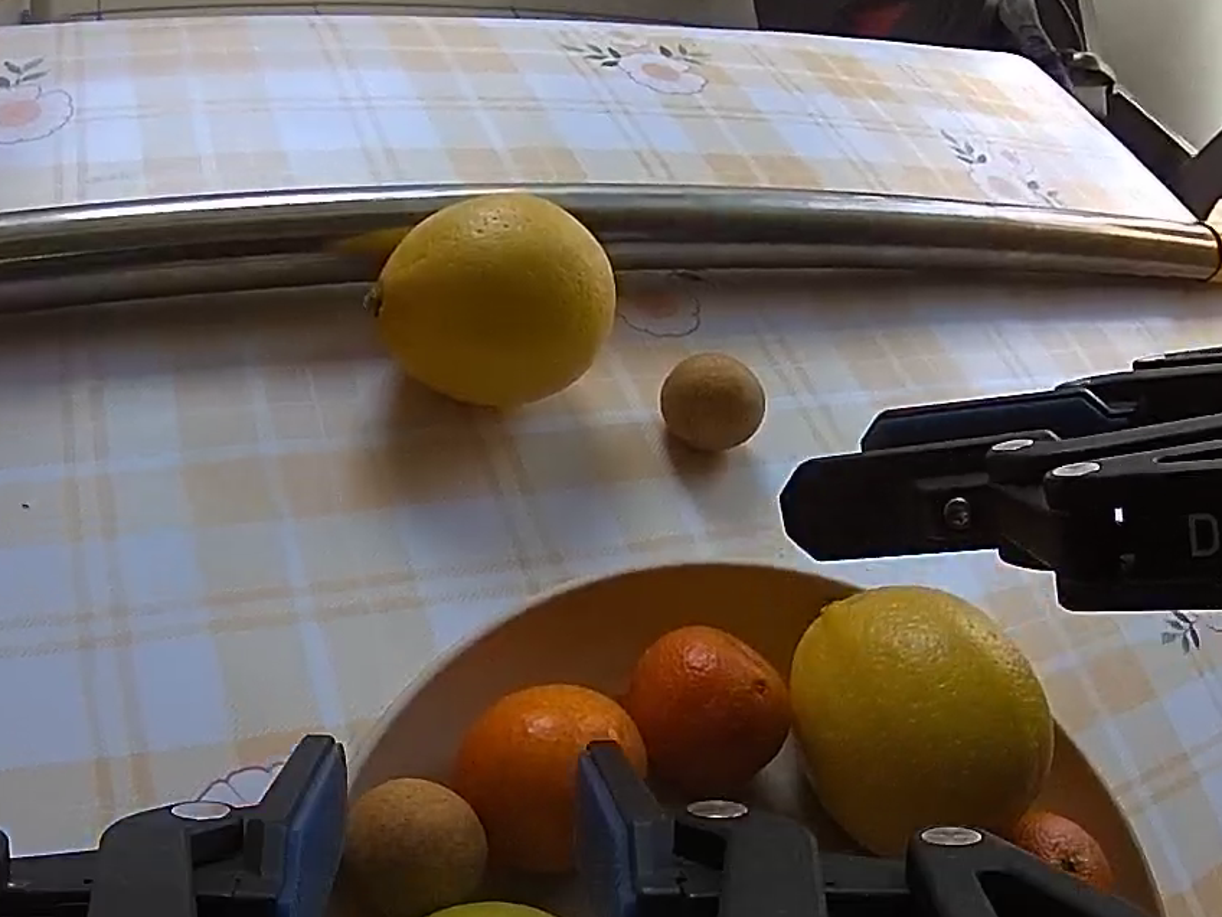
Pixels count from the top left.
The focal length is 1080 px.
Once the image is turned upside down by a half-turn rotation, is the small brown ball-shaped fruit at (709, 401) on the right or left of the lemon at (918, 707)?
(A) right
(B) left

A

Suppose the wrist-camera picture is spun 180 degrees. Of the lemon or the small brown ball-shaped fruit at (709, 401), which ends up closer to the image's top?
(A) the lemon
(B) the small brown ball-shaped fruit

A

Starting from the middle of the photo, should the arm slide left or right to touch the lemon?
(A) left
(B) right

B

